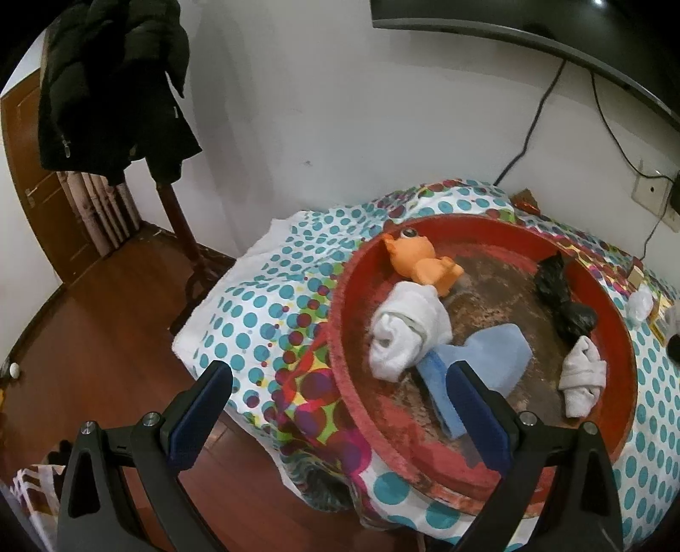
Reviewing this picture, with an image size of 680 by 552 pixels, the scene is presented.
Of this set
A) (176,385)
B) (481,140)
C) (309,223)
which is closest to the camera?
(481,140)

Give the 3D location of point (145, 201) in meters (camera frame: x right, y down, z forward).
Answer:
(-1.504, -0.681, 1.550)

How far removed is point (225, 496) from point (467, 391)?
0.893 metres

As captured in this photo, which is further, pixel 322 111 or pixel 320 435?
pixel 322 111

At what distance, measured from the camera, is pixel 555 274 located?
0.676 ft

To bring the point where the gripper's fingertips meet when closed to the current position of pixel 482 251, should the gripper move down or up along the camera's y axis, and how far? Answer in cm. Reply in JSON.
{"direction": "up", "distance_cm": 8.3}

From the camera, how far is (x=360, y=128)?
483 millimetres

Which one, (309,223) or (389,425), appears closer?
(389,425)

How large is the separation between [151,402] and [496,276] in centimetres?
118.0

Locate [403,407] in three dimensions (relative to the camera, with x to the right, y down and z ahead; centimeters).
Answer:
(4.8, 8.9, 17.7)

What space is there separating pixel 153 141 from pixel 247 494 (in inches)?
41.65

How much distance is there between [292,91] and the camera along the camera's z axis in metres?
0.486

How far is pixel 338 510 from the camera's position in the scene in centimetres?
48.0

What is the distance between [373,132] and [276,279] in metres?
0.362

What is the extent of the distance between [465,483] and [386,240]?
0.226m

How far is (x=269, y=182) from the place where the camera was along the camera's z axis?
2.410 feet

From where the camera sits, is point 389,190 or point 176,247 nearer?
point 389,190

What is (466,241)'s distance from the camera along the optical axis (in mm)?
312

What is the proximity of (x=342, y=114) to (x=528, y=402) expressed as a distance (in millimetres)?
589

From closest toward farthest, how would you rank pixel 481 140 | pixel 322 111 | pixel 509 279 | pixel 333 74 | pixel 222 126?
1. pixel 509 279
2. pixel 481 140
3. pixel 333 74
4. pixel 322 111
5. pixel 222 126

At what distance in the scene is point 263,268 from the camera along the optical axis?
0.543 m

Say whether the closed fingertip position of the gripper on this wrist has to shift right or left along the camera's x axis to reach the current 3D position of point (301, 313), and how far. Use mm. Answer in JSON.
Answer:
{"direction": "left", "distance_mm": 57}

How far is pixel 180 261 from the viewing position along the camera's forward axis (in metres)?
1.399

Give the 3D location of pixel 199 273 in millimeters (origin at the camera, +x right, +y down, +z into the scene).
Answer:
(-564, -61, 953)

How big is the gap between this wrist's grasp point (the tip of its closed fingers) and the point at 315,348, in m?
0.097

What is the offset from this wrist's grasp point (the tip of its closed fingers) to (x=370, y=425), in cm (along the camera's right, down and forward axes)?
(1.8, 4.4, 0.5)

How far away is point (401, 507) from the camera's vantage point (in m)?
0.125
